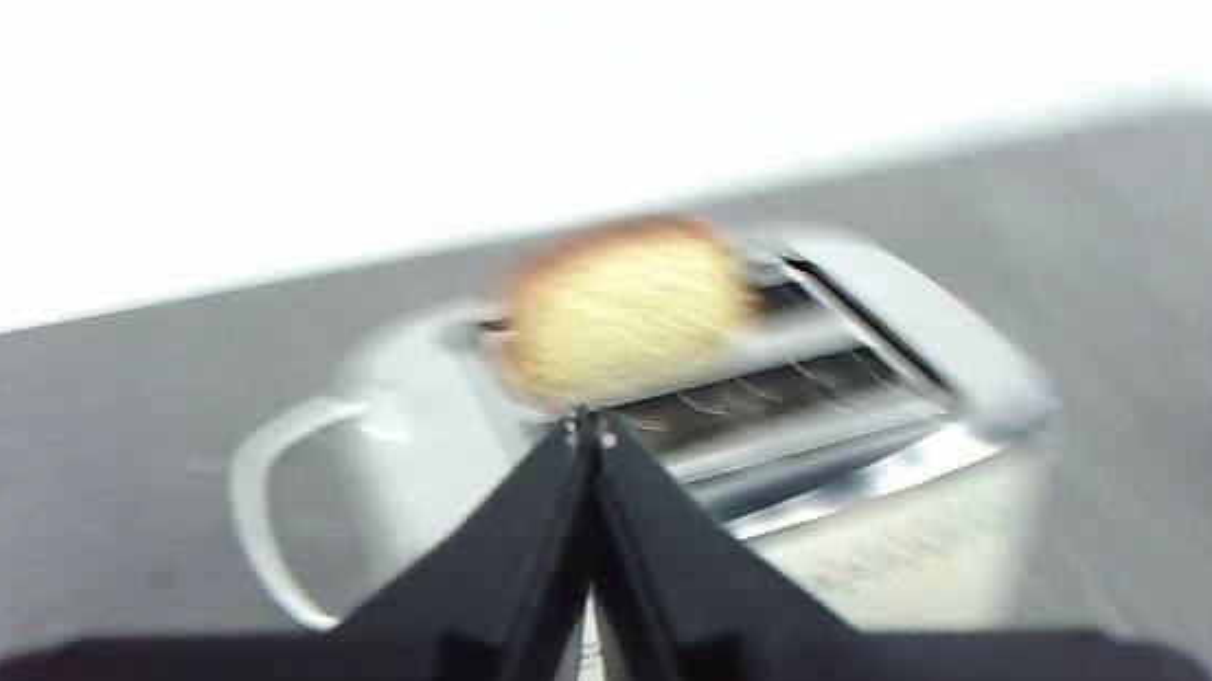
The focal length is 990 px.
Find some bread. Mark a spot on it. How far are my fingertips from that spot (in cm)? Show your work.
Where the fingertips would meet: at (588, 440), depth: about 13.3 cm
Bread: at (623, 305), depth: about 38.2 cm
Forward = object depth - fingertip depth = 38.2 - 13.3 = 24.9 cm
Right of the fingertips: about 1.3 cm
Down from the fingertips: about -0.2 cm
Distance = sqrt(forward^2 + right^2 + down^2) = sqrt(24.9^2 + 1.3^2 + (-0.2)^2) = 24.9 cm
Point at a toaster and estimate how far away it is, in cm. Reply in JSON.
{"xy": [862, 436], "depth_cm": 34.8}
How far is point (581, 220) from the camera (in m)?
0.857
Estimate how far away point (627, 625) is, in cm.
9.4
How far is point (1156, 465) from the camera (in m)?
0.592
